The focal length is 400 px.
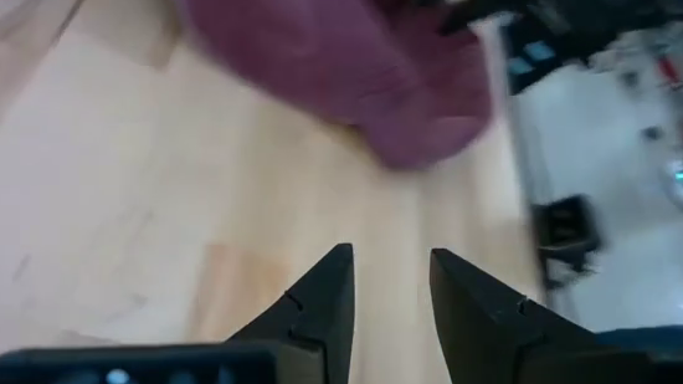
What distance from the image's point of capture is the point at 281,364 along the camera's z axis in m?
0.038

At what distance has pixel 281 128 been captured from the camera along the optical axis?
12.15 inches

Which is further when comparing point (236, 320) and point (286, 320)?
point (236, 320)

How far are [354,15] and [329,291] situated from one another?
9.53 inches

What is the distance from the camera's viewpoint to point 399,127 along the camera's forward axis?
1.075 feet

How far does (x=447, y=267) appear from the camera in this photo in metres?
0.091

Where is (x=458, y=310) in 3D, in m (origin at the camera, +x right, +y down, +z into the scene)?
(0.025, 0.025, 0.084)

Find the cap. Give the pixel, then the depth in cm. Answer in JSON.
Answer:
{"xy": [334, 54], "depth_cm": 29.2}

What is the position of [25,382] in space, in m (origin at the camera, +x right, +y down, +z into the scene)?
(-0.028, 0.017, 0.037)

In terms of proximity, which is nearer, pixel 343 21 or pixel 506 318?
pixel 506 318

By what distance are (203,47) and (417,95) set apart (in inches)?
6.49

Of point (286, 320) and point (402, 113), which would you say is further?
point (402, 113)

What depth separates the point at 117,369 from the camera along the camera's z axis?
0.037 m

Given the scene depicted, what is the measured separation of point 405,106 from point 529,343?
27.7cm

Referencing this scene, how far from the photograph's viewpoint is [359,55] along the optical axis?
29.3 cm

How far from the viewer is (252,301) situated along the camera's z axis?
243 millimetres

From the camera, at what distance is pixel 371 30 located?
282 millimetres
